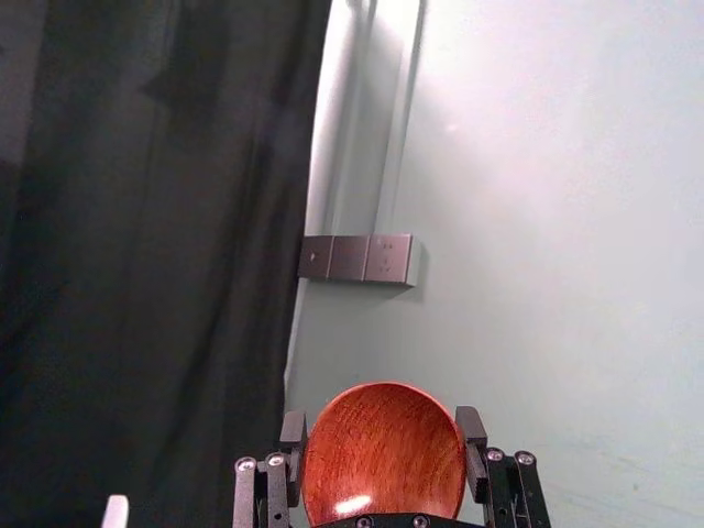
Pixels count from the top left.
### What depth would a depth sensor at the camera report for pixel (317, 325)? I need it in centimeters. Leave out the unit.
88.4

### camera distance: pixel (629, 492) less than pixel (80, 372)?
yes

### the camera and pixel (138, 261) more than 120 centimetres apart?
no

### Pixel (80, 372) to pixel (311, 207), how far? I need it in centimeters. Leave out the unit.
52.3

### I want to know how far pixel (29, 177) is from the camera. I need it in centimeters. Leave out the unit.
64.1

### Is pixel (118, 250) less than 40 centimetres away from where the picture was taken?
no

### depth from camera for pixel (311, 207)
I need it in centimeters. Leave out the unit.
93.7

